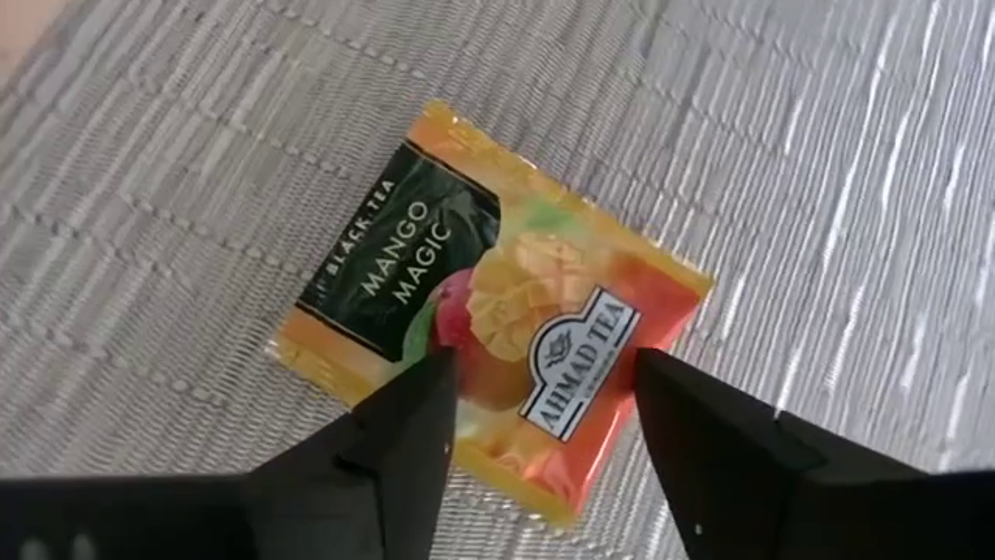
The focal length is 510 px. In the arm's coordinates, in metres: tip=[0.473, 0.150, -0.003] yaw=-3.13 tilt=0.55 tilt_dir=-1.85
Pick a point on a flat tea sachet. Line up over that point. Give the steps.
Flat tea sachet: at (484, 304)
Where the gripper would land: (554, 367)
Error right in the image ~ -0.015 m
Error up in the image ~ 0.014 m
Image right, in the arm's axes = (cos(yaw), sin(yaw)) = (cos(-3.13), sin(-3.13)) = (-1.000, -0.012)
Image up, in the arm's axes = (-sin(yaw), cos(yaw)) = (0.012, -1.000)
Move = error right * image right + error up * image up = -0.015 * (-1.000, -0.012) + 0.014 * (0.012, -1.000) = (0.015, -0.014) m
Target = tip + move = (0.473, 0.150) + (0.015, -0.014) = (0.488, 0.136) m
Length of the move = sqrt(0.015**2 + (-0.014)**2) = 0.021 m
Lined up already (within 0.02 m)? 0.021 >= 0.02, so no
